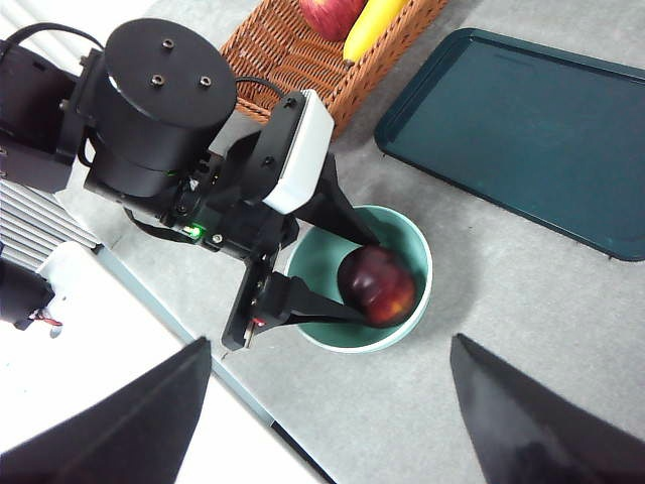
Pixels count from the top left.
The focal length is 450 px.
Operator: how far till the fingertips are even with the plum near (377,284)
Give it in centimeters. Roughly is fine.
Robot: around 19 cm
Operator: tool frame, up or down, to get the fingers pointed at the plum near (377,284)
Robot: down
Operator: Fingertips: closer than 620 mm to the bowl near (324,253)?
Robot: yes
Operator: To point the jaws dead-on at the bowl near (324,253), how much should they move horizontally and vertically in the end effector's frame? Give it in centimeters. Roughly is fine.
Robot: 1 cm to the left, 8 cm down
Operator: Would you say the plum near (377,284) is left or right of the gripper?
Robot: right
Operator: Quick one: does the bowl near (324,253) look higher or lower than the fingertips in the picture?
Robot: higher
